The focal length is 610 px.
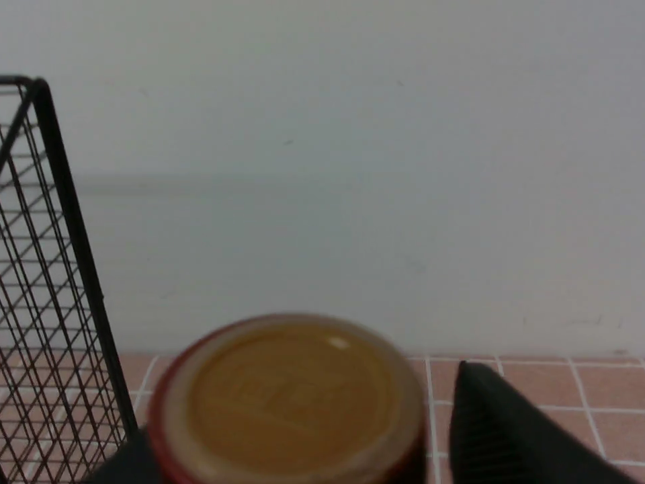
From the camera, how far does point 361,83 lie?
35.4 centimetres

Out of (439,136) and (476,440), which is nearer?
(476,440)

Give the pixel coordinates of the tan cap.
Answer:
(288, 396)

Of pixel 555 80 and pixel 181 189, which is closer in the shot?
pixel 555 80

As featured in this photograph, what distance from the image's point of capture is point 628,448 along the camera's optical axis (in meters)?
0.383

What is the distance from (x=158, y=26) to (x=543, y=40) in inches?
8.31

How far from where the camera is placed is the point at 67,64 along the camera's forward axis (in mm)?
358

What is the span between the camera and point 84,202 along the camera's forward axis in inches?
16.30

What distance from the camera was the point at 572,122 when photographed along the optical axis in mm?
359

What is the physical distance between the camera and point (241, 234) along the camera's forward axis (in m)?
0.425

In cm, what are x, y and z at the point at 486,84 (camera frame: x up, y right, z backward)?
(9.0, 9.3, -35.0)

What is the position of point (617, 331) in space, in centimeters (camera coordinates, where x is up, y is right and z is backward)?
(-6.5, 21.3, -44.2)

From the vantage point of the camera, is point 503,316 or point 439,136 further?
point 503,316

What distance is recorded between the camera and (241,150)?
384mm

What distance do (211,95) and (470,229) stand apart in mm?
188

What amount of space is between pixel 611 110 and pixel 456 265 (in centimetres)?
13.7

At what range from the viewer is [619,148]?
36.6 centimetres

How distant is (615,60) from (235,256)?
0.877ft
